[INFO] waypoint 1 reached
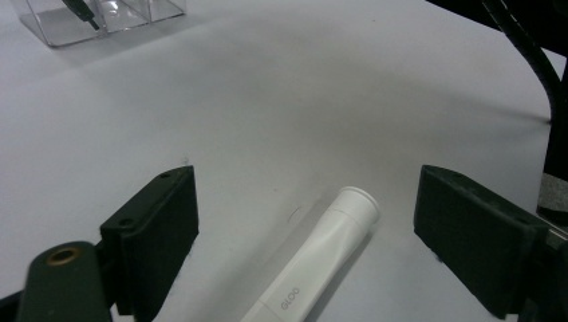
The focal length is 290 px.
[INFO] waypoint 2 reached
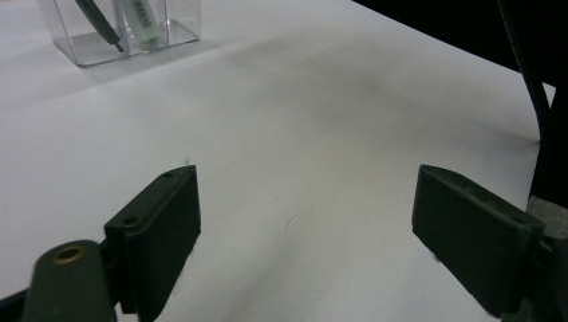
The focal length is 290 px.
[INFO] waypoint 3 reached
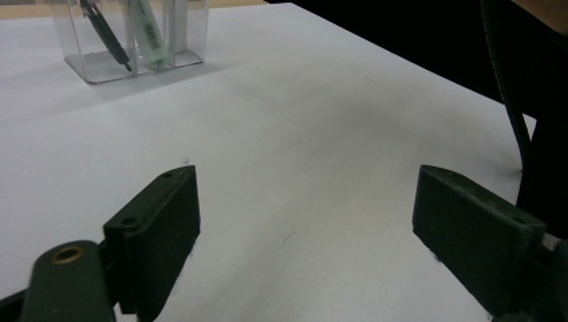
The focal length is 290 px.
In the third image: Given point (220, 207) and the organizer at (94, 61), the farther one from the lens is the organizer at (94, 61).
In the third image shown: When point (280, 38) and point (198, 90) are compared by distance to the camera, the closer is point (198, 90).
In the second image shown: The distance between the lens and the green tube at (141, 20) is 25.9 cm.
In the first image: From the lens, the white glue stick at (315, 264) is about 13.1 cm away.
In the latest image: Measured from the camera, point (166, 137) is 23.4 cm away.
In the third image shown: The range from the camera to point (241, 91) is 31.4 cm.
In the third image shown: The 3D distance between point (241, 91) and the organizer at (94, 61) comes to 13.5 cm.
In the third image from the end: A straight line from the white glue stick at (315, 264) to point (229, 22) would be 26.5 cm long.
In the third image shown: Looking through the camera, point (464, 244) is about 7.9 cm away.
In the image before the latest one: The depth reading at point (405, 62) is 39.4 cm.
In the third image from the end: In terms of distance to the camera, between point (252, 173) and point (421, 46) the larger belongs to point (421, 46).
